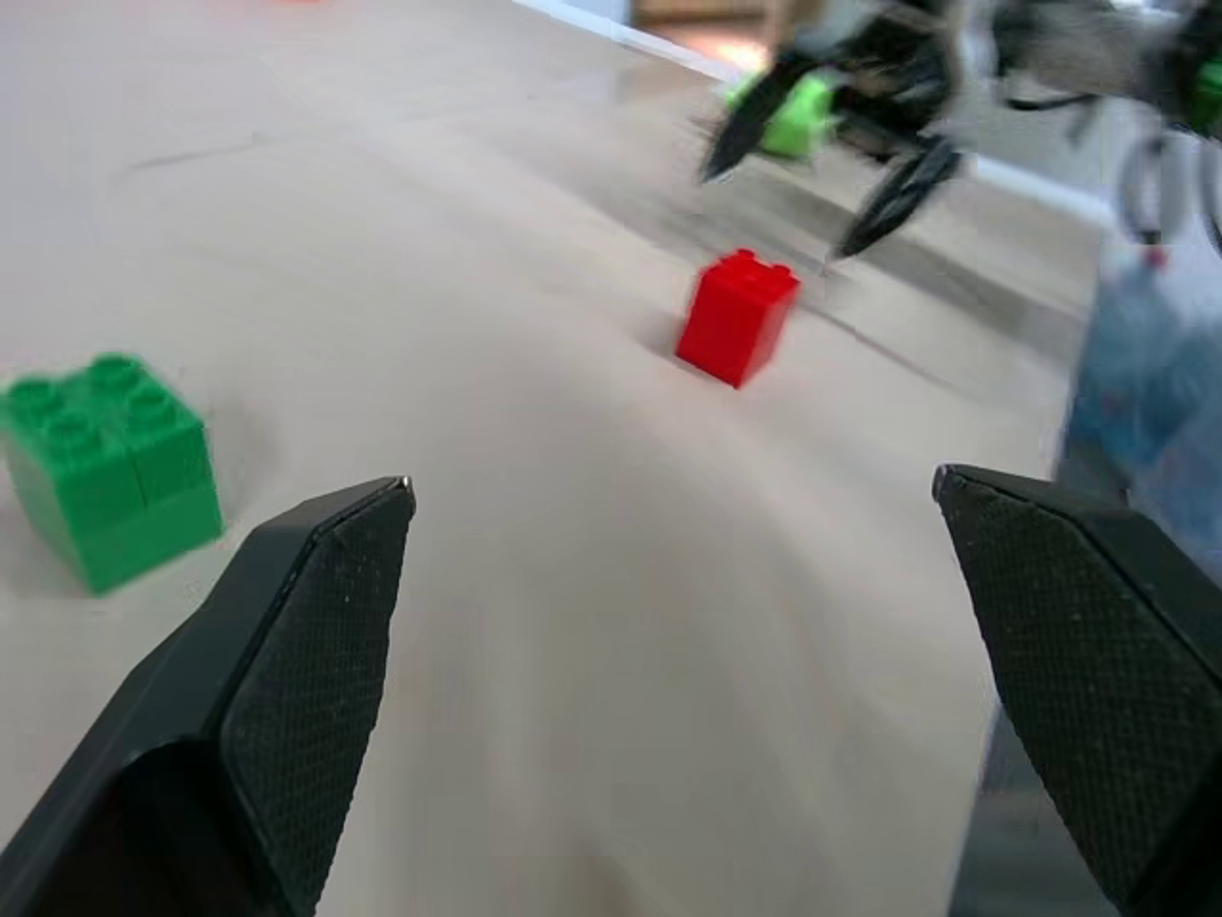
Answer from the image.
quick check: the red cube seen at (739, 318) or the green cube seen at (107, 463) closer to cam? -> The green cube.
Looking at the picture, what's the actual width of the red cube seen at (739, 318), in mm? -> Approximately 38 millimeters.
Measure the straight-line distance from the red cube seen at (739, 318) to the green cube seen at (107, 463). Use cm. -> Approximately 20.3 centimeters.
